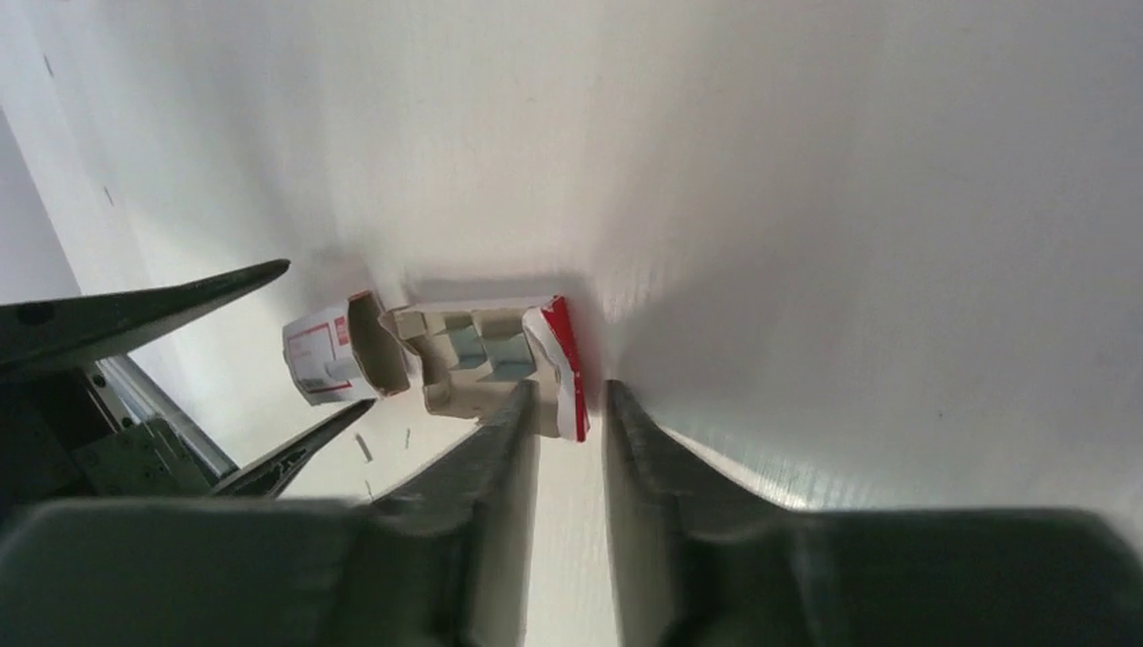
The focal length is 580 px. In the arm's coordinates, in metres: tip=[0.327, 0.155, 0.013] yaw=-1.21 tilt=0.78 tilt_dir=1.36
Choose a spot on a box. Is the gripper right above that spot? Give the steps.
Box: at (338, 347)
Going straight down, the gripper lands at: (573, 387)
Offset right in the image: about -0.104 m
Offset up in the image: about -0.023 m, after correcting for the viewing angle (in raw pixels, the point is above the landing spot)
Image right, in the arm's axes = (cos(yaw), sin(yaw)) = (cos(-1.21), sin(-1.21)) = (0.353, -0.936)
Image up, in the arm's axes = (-sin(yaw), cos(yaw)) = (0.936, 0.353)
Move = offset right * image right + offset up * image up = -0.104 * (0.353, -0.936) + (-0.023) * (0.936, 0.353) = (-0.058, 0.089) m
Target = tip + move = (0.327, 0.155) + (-0.058, 0.089) = (0.269, 0.244) m
Length of the move = sqrt((-0.058)^2 + 0.089^2) = 0.106 m
Lined up (within 0.02 m)? 0.106 >= 0.02, so no
